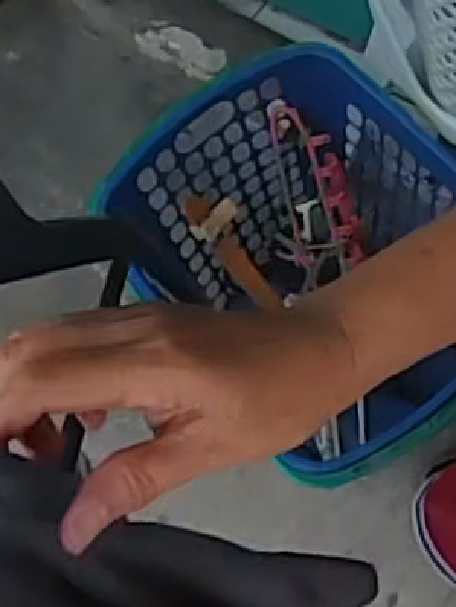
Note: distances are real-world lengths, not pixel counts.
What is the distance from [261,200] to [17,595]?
984 mm

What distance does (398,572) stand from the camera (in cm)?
121.8

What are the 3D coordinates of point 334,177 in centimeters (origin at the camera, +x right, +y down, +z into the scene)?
(13.3, -15.7, 112.5)

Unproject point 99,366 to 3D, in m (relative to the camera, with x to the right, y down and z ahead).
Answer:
(-0.039, 0.019, 0.296)

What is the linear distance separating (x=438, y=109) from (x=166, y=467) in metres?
0.80

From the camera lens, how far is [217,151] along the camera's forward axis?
1116 millimetres

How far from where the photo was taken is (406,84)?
101.4 centimetres

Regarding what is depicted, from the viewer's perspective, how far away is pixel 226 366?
309mm

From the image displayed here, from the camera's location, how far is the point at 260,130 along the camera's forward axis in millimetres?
1125

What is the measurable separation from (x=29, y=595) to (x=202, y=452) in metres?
0.07

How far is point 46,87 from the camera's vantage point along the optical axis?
5.190 feet

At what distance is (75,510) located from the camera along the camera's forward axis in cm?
29.0

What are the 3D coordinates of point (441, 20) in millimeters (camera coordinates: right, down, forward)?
(202, -269, 828)

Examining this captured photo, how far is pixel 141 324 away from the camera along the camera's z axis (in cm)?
31.3

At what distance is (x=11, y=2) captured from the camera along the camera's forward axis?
63.37 inches

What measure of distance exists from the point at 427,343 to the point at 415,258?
3.4 cm
